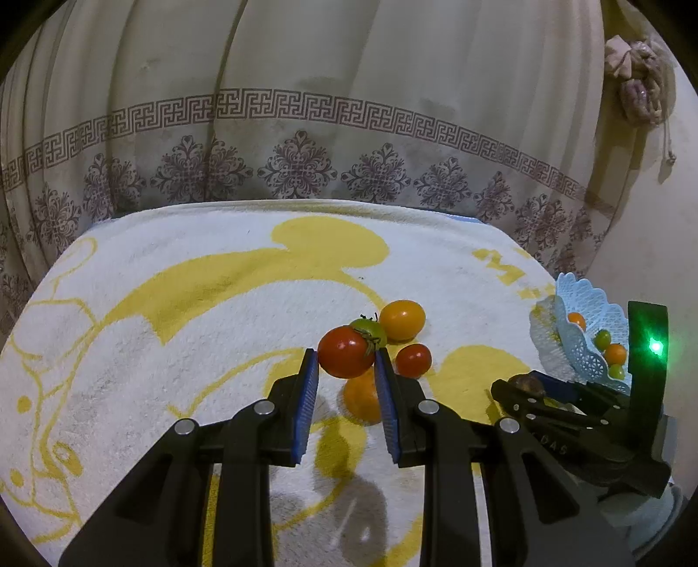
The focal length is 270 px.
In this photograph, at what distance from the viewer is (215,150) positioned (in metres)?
0.35

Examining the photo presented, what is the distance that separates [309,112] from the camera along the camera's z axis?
372 millimetres

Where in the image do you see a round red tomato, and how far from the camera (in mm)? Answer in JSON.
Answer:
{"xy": [346, 358], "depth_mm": 117}

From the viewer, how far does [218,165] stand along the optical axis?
0.38m

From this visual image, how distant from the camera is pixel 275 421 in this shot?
0.247 ft

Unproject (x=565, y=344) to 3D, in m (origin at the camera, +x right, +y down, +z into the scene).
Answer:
(0.247, 0.064, 0.221)

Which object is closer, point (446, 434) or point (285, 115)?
point (446, 434)

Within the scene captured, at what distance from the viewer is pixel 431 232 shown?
1.332ft

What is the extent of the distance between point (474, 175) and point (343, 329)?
0.55 metres

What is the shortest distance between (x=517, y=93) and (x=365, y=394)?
0.66m

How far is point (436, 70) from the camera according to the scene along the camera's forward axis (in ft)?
1.14

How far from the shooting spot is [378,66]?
0.33 meters

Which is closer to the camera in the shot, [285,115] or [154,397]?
[154,397]

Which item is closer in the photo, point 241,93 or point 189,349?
point 189,349

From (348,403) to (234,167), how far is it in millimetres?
399

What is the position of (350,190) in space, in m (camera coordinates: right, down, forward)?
(0.009, -0.182, 0.484)

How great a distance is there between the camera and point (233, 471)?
1.99 inches

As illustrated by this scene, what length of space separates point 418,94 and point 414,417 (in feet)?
1.64
